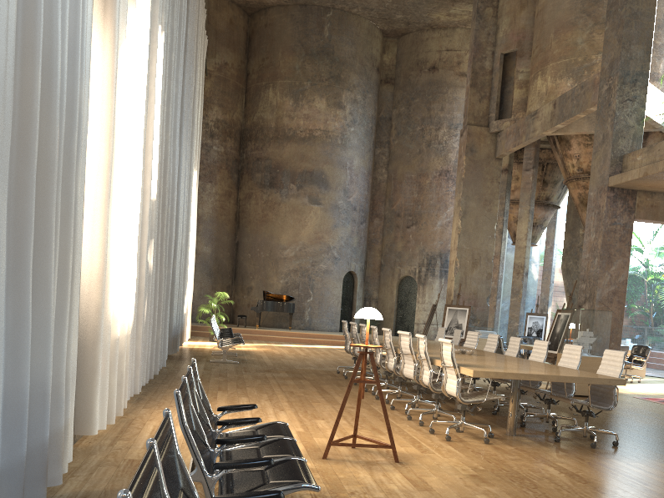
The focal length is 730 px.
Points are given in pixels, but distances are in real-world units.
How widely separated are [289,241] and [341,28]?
25.0ft

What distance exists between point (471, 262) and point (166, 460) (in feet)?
61.7

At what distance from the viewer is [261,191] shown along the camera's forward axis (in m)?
27.0

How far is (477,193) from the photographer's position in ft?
68.1

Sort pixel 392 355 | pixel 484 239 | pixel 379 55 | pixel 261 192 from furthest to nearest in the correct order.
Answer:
pixel 379 55 → pixel 261 192 → pixel 484 239 → pixel 392 355

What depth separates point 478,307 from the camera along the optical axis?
67.4 feet

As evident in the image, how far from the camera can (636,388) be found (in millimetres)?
15284

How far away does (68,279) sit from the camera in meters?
4.37

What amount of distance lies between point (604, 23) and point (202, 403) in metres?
15.6

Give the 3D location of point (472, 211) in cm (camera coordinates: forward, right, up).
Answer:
(2069, 389, 102)

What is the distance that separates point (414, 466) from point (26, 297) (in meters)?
3.50

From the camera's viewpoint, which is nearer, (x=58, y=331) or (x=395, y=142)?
(x=58, y=331)

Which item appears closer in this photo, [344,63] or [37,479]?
[37,479]

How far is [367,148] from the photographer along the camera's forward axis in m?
28.1

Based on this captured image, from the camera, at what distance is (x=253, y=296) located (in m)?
26.8

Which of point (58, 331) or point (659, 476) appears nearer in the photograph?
point (58, 331)

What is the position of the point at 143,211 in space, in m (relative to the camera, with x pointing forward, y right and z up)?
(8.59, -2.14, 0.41)

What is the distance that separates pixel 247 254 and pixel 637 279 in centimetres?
2183

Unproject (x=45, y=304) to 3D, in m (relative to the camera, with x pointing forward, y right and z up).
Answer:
(3.90, -1.50, -0.29)

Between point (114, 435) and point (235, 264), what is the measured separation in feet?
70.9

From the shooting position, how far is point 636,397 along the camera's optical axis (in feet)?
43.1

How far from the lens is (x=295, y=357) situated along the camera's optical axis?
17212mm

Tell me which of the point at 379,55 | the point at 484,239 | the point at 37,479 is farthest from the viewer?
the point at 379,55
